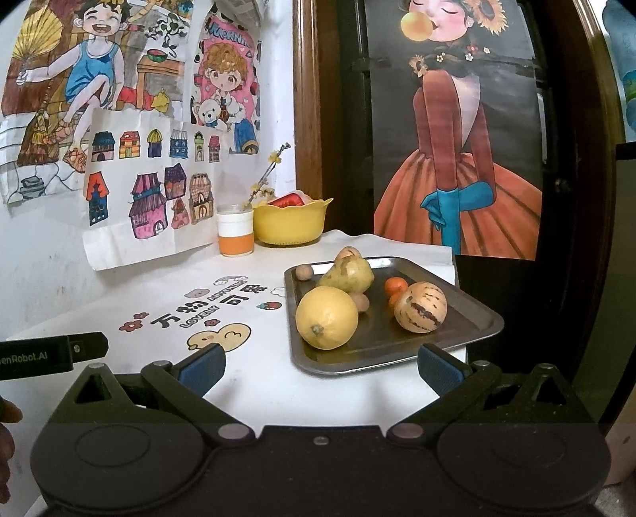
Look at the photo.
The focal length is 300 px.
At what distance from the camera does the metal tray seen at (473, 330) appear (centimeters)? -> About 26.0 centimeters
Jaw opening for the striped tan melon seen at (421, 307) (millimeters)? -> About 50 millimeters
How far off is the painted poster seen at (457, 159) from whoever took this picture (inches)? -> About 33.0 inches
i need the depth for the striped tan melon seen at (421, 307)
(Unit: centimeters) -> About 25.1 centimeters
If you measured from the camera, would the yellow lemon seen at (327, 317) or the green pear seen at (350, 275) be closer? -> The yellow lemon
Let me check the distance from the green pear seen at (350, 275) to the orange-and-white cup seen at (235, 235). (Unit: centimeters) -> About 33.5 centimeters
